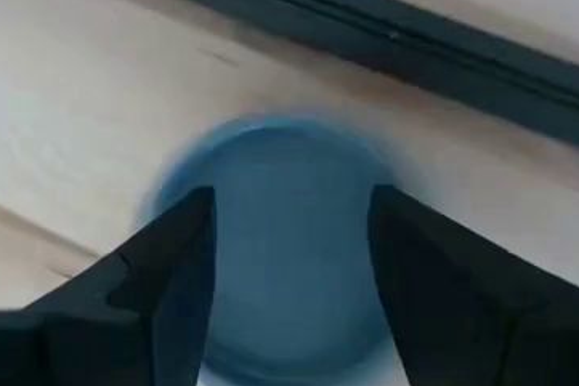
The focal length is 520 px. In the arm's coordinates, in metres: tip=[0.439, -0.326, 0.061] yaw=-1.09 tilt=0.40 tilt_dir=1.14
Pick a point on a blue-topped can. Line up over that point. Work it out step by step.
Blue-topped can: pixel (278, 249)
Where the gripper would land: (302, 198)
Offset right in the image ≈ -0.006 m
Offset up in the image ≈ -0.013 m
Image right, in the arm's axes = (cos(yaw), sin(yaw)) = (cos(-1.09), sin(-1.09)) = (0.462, -0.887)
Image up, in the arm's axes = (-sin(yaw), cos(yaw)) = (0.887, 0.462)
Move = offset right * image right + offset up * image up = -0.006 * (0.462, -0.887) + (-0.013) * (0.887, 0.462) = (-0.014, -0.001) m
Goal = tip + move = (0.439, -0.326) + (-0.014, -0.001) = (0.425, -0.327) m
Length of the move = sqrt((-0.014)^2 + (-0.001)^2) = 0.014 m
Lined up already (within 0.02 m)? 0.014 < 0.02, so yes
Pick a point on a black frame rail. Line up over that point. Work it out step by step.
Black frame rail: pixel (369, 7)
Where the gripper would land: (302, 198)
Offset right in the image ≈ 0.014 m
Offset up in the image ≈ 0.050 m
Image right, in the arm's axes = (cos(yaw), sin(yaw)) = (cos(-1.09), sin(-1.09)) = (0.462, -0.887)
Image up, in the arm's axes = (-sin(yaw), cos(yaw)) = (0.887, 0.462)
Move = offset right * image right + offset up * image up = 0.014 * (0.462, -0.887) + 0.050 * (0.887, 0.462) = (0.051, 0.011) m
Goal = tip + move = (0.439, -0.326) + (0.051, 0.011) = (0.490, -0.315) m
Length of the move = sqrt(0.051^2 + 0.011^2) = 0.052 m
Lined up already (within 0.02 m)? 0.052 >= 0.02, so no
